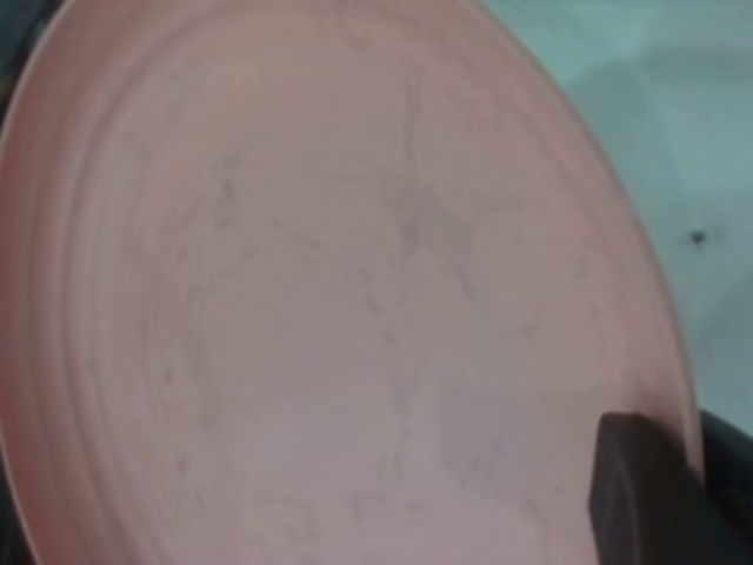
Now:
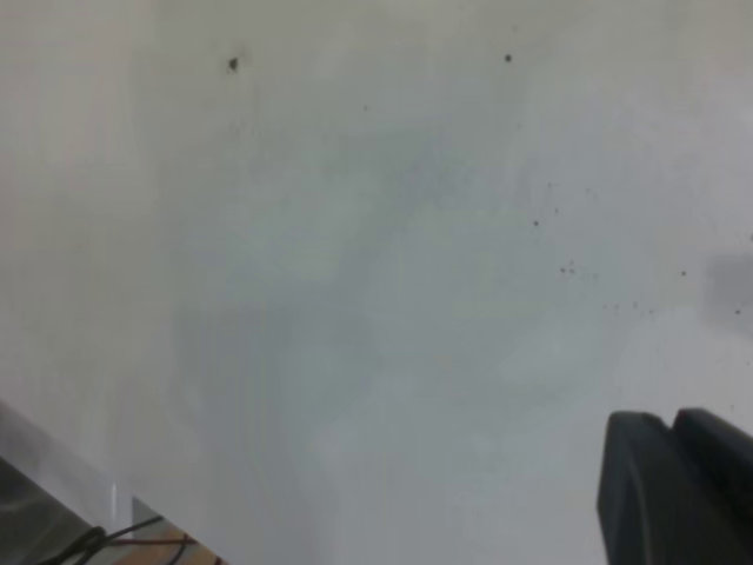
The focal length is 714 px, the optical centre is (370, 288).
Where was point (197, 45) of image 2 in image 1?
[655, 202]
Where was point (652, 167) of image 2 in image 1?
out of view
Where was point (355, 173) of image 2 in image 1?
out of view
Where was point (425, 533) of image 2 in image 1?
out of view
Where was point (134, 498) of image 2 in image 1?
out of view
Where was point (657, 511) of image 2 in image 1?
on the gripper
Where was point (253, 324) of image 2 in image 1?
hidden
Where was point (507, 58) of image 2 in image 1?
out of view
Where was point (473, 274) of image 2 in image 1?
out of view
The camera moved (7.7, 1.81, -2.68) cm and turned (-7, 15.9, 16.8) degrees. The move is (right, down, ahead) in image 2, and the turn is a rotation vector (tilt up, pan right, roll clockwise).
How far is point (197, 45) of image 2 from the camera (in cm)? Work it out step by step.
Same point in image 1: (655, 202)
Lens distortion: small
With the camera's turn undone = (655, 202) rotated by (7, -15.9, -16.8) degrees = (403, 72)
Shift in x = 403 - 197 = 206 px
Pixels from centre = 403 - 370 = 33 px
Depth = (focal length * move right - pixels from centre * move ahead) / shift = (714 * 7.7 - 33 * (-2.68)) / 206 = (5497.8 - (-88.44)) / 206 = 5586.24 / 206 = 27.1 cm
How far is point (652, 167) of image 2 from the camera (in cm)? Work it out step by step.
Same point in image 1: out of view, so can't triangulate
Depth ≈ 19.4 cm
